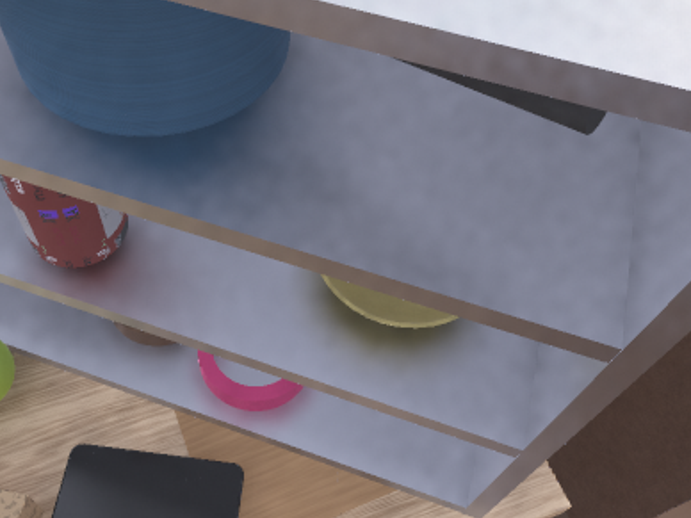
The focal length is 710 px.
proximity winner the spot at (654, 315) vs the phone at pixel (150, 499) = The spot at (654, 315)
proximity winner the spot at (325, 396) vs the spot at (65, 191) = The spot at (65, 191)
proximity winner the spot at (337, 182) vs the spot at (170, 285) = The spot at (337, 182)
